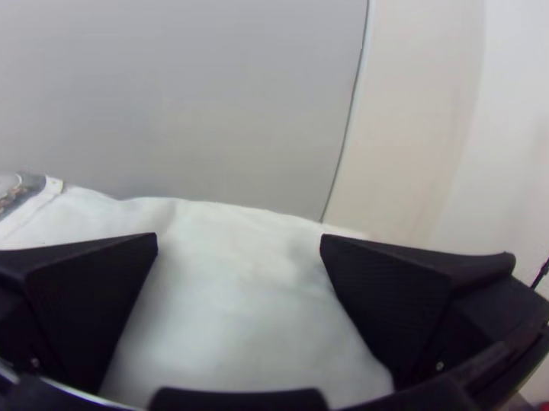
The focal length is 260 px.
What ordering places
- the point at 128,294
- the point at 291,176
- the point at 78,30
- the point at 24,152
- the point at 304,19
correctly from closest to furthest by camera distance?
the point at 128,294 → the point at 78,30 → the point at 24,152 → the point at 304,19 → the point at 291,176

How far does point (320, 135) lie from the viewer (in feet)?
1.55

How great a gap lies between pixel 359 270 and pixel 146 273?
0.247 feet

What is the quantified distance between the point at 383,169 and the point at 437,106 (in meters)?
0.19

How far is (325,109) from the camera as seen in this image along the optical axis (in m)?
0.45

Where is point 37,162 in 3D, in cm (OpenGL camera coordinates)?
(-30.6, 4.6, -23.4)

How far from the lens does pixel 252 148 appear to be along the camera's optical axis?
0.41 meters

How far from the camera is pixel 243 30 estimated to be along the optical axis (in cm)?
29.6

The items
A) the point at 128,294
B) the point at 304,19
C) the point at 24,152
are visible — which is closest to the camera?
the point at 128,294

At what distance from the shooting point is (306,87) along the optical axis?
0.40 m

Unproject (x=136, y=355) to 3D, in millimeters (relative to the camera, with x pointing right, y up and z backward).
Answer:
(-40, -49, -64)

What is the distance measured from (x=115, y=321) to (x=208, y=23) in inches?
13.34

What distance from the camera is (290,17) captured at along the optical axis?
0.32m

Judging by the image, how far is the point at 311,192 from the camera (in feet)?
1.76

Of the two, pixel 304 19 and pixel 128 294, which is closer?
pixel 128 294

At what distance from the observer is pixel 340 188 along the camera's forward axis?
0.58 metres

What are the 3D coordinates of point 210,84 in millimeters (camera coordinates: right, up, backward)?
(-83, 161, -317)

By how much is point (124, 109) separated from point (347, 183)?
0.47 meters

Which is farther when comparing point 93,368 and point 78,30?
point 78,30

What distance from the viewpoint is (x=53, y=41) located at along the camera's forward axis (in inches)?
6.83

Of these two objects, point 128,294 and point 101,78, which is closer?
point 128,294

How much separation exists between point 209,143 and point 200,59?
0.399 ft

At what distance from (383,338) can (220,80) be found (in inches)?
13.61
